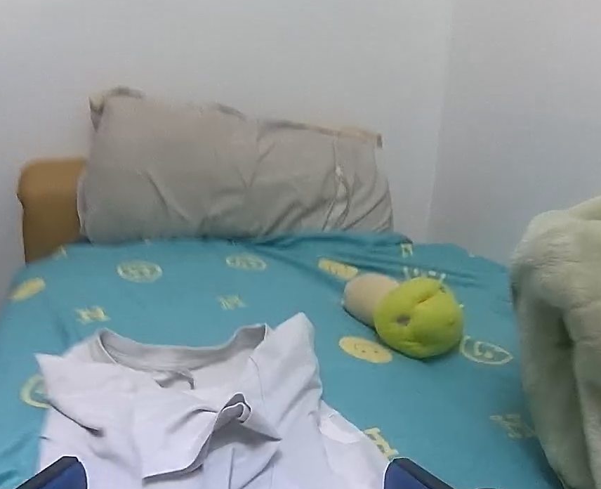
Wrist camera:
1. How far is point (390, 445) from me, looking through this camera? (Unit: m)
0.449 m
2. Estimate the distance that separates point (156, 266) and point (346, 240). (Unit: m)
0.407 m
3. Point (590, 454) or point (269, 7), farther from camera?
point (269, 7)
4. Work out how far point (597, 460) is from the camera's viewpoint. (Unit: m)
0.344 m
